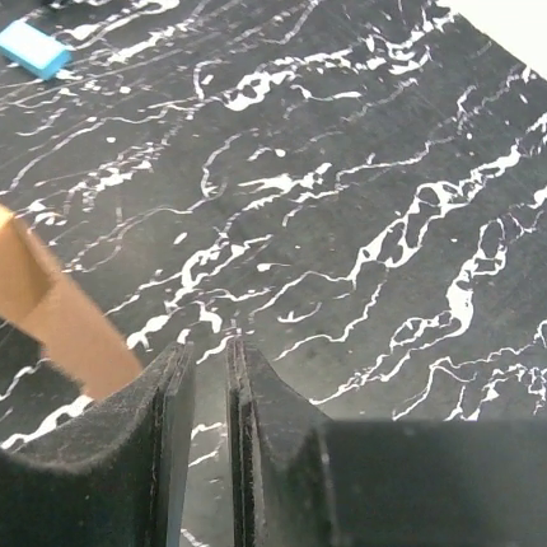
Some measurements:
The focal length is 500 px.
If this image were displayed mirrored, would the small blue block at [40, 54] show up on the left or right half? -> right
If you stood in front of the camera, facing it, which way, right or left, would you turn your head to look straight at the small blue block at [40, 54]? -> right
